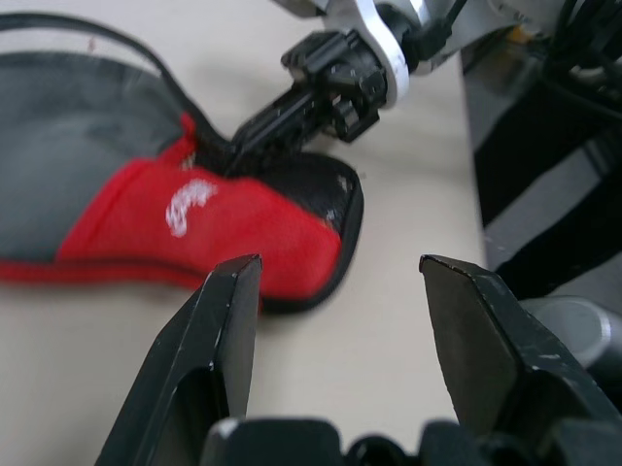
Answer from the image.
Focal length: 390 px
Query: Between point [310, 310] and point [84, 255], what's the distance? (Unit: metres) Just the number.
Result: 0.11
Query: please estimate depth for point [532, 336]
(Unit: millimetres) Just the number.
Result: 65
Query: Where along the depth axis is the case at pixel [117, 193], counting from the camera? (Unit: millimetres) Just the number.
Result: 179
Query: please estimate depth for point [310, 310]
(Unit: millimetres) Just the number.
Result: 198
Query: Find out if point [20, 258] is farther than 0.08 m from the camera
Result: yes
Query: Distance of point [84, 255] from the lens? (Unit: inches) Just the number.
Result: 7
